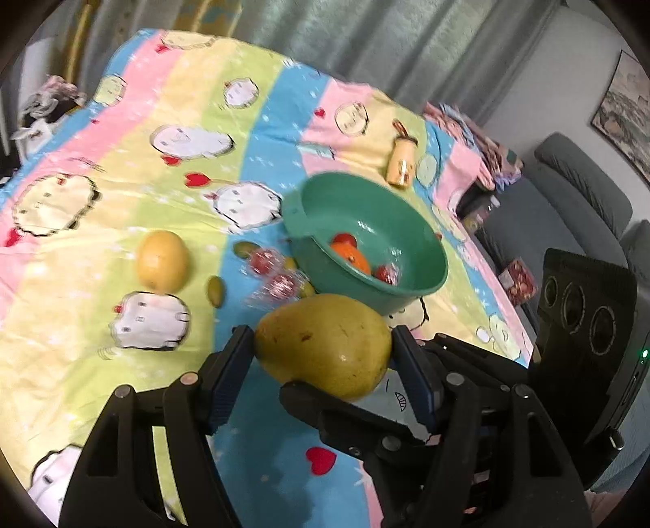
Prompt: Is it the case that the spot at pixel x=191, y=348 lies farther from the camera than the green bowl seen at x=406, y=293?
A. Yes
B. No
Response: B. No

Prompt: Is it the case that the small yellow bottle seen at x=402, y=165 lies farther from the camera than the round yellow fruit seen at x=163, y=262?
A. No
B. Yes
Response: B. Yes

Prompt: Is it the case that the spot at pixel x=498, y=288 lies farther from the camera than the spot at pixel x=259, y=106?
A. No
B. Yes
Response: B. Yes

